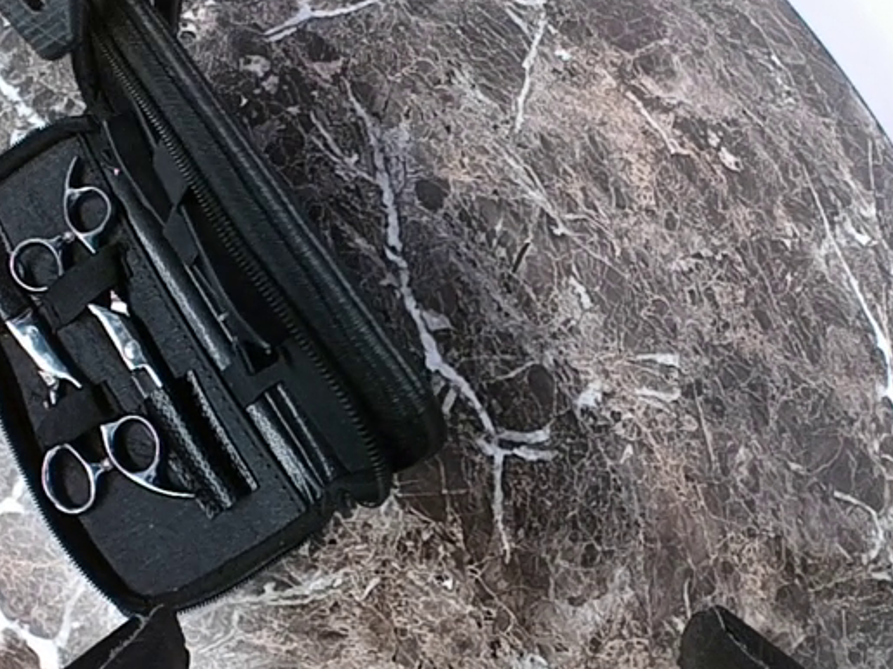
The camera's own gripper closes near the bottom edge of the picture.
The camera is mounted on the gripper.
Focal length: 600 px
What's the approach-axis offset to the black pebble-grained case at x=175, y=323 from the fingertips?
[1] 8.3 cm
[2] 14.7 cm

2

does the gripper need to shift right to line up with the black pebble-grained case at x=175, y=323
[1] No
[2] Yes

1

